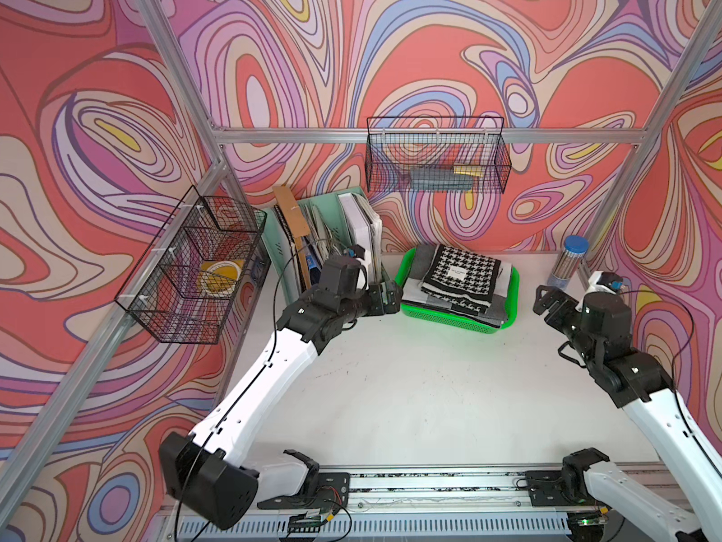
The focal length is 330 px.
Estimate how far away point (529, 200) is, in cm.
110.4
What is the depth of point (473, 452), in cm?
82.6
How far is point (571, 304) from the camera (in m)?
0.629
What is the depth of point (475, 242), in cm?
123.1
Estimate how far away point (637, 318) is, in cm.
98.1
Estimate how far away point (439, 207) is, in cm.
111.9
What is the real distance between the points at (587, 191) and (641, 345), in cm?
49.9
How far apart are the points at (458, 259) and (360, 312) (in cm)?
43.8
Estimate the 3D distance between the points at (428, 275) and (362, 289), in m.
0.311
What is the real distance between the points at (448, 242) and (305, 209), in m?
0.524
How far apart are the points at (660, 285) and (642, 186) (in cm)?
30.0
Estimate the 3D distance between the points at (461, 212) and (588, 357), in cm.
70.0
